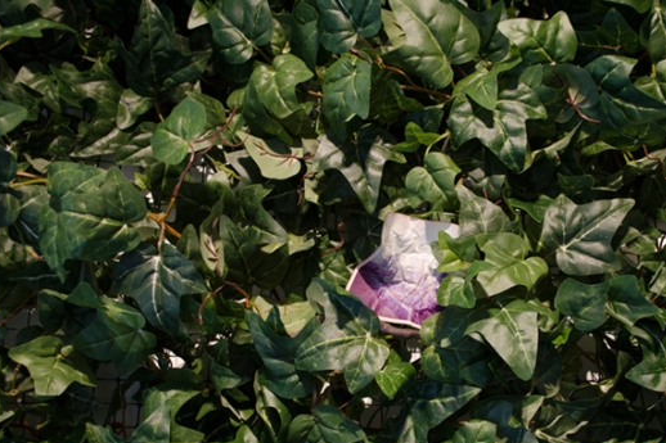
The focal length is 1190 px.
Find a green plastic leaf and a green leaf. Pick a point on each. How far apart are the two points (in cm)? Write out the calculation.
Green plastic leaf: pixel (584, 234), depth ≈ 83.8 cm
Green leaf: pixel (346, 344), depth ≈ 83.5 cm
Gap across the image ≈ 18.5 cm
Depth gap = 83.8 − 83.5 = 0.3 cm
Total distance = √(gap across the image² + depth gap²) = √(18.5² + 0.3²) = 18.5 cm
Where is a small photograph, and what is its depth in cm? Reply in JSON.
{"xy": [403, 271], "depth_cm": 86.6}
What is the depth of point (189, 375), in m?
0.869
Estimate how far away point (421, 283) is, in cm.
86.4
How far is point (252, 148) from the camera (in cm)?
86.9
